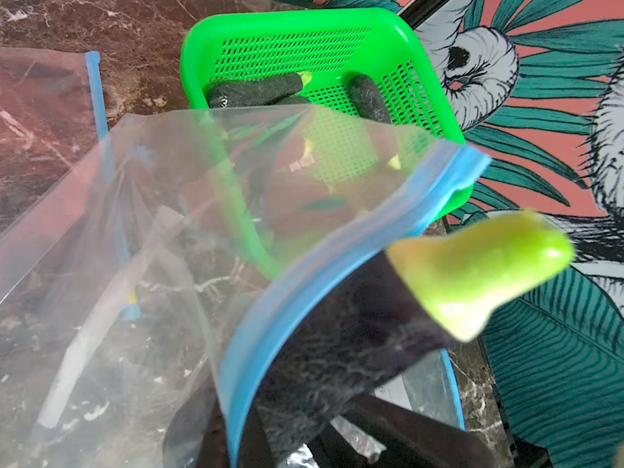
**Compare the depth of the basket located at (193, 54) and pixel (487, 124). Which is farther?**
Pixel (487, 124) sits farther back.

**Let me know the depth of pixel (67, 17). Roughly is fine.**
12 inches or so.

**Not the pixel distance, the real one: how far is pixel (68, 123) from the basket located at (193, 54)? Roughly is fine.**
Straight line: 6 inches.

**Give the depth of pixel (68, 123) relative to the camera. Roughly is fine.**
Roughly 12 inches from the viewpoint.

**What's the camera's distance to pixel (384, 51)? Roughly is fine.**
Roughly 20 inches from the viewpoint.

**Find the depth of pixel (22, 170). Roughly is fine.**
Depth: 10 inches.

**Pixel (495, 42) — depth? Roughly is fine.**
The depth is 25 inches.

